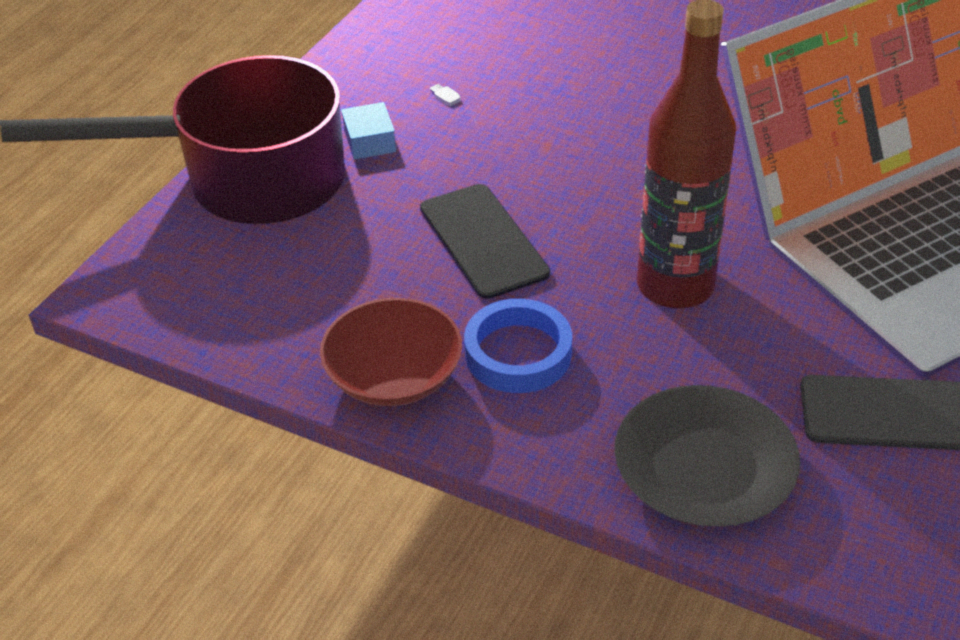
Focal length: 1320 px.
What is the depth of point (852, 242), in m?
1.304
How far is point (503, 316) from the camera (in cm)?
123.8
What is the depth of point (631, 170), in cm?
141.6
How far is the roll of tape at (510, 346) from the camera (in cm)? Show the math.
Physical span: about 9.6 cm
Opposite edges: (465, 346), (571, 346)
Span in the image = 571 - 465 = 106 px
Depth = focal length * physical span / span in the image = 1320 * 9.6 / 106 = 119.5 cm
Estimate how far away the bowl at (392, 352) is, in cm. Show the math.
Physical span: about 12.5 cm
Opposite edges: (320, 352), (460, 352)
Span in the image = 460 - 320 = 140 px
Depth = focal length * physical span / span in the image = 1320 * 12.5 / 140 = 117.9 cm
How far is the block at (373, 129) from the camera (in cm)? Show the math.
Physical span: about 5.1 cm
Opposite edges: (346, 134), (392, 126)
Span in the image = sqrt((392 - 346)^2 + (134 - 126)^2) = 47 px
Depth = focal length * physical span / span in the image = 1320 * 5.1 / 47 = 143.2 cm
